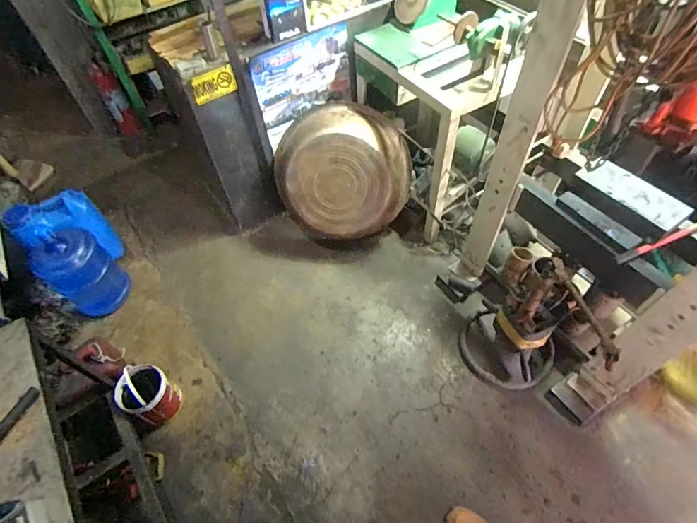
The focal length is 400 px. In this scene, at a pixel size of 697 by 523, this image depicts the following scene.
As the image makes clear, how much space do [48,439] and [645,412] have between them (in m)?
1.946

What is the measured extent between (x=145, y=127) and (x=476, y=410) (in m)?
2.463

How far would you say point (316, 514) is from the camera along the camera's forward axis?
4.441 feet

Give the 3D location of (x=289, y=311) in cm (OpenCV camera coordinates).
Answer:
(-26.2, 22.2, 178.3)

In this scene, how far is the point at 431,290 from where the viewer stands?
1870 mm

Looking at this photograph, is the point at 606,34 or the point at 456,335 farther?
the point at 456,335

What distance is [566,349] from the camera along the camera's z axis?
1.618 metres

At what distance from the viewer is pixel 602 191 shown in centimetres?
126.6

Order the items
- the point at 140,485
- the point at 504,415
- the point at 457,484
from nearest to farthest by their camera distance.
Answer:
1. the point at 140,485
2. the point at 457,484
3. the point at 504,415

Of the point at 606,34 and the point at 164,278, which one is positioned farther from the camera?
the point at 164,278

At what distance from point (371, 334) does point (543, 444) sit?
2.477 feet

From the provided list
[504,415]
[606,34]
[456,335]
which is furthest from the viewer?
[456,335]

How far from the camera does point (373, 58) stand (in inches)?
67.97

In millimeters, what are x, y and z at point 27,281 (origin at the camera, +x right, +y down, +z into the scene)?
(-1328, 84, 1634)

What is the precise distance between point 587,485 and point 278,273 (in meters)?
1.469

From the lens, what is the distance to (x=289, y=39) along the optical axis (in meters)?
1.626

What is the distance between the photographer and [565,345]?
1.621 metres

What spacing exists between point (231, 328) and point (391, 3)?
1.591m

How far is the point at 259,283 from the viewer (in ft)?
6.266

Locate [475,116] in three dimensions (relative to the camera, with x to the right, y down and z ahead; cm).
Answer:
(55.9, -63.6, 179.2)

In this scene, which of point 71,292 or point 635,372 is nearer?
point 635,372

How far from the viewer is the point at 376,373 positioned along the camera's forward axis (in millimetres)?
1657

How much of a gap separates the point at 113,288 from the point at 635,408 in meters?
2.243
